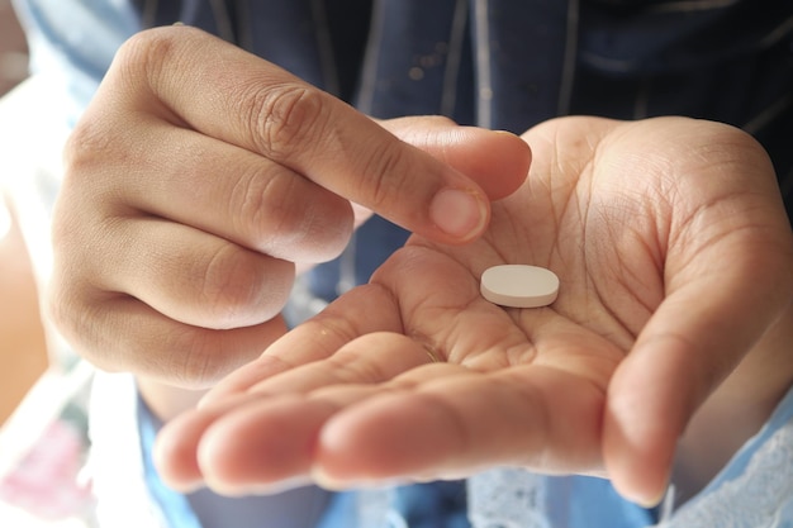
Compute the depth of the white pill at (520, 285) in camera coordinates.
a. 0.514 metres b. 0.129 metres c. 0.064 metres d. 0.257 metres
d
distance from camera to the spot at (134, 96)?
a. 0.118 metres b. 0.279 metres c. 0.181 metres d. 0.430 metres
b
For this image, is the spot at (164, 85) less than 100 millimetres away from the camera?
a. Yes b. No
b
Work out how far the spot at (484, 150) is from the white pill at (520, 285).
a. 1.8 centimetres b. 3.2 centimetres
b
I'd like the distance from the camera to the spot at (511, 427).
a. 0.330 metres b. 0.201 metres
b
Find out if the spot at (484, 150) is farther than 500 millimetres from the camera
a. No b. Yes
a
